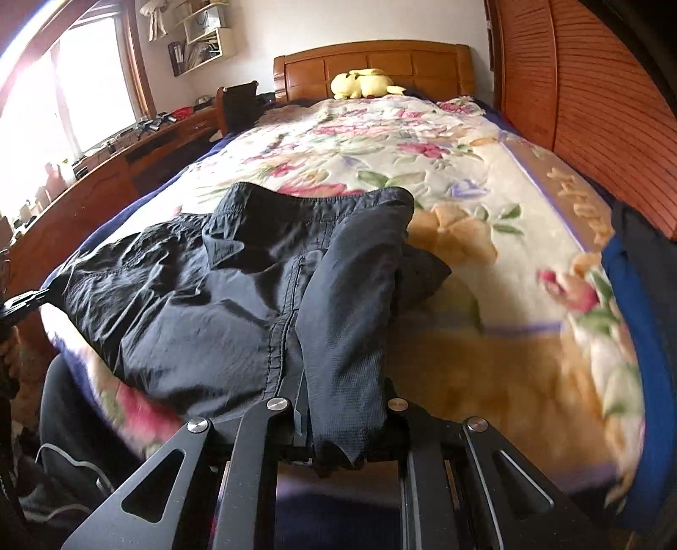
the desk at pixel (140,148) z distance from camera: 102.2 cm
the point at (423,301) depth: 25.4 cm
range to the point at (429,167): 53.4 cm
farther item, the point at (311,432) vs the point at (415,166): The point at (415,166)
